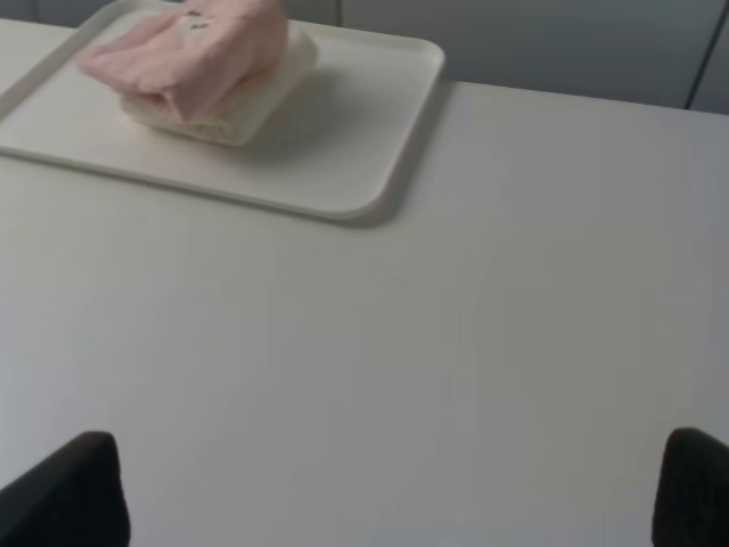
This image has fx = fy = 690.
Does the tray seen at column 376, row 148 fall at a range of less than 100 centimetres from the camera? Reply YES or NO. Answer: YES
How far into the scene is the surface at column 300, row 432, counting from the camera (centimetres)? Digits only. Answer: 40.8
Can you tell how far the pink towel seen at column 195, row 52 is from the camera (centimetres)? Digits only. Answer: 57.2
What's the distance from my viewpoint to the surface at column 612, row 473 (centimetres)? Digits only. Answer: 39.0
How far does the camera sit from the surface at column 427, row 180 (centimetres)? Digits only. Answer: 55.7
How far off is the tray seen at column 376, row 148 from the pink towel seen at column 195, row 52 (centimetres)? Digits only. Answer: 16.7
